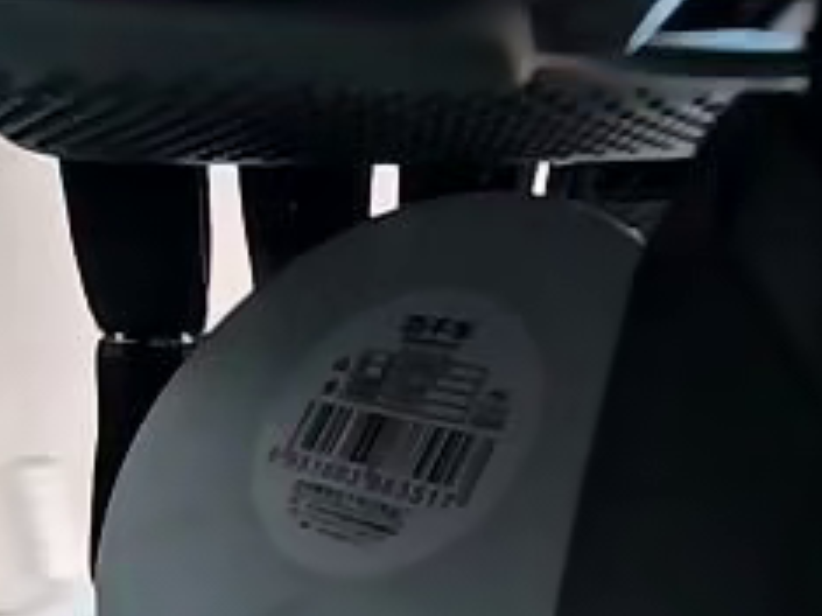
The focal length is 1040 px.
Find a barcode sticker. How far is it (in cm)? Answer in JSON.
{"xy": [393, 432], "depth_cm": 9.1}
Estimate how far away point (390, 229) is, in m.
0.105
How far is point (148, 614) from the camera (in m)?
0.099
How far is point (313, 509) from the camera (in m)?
0.092
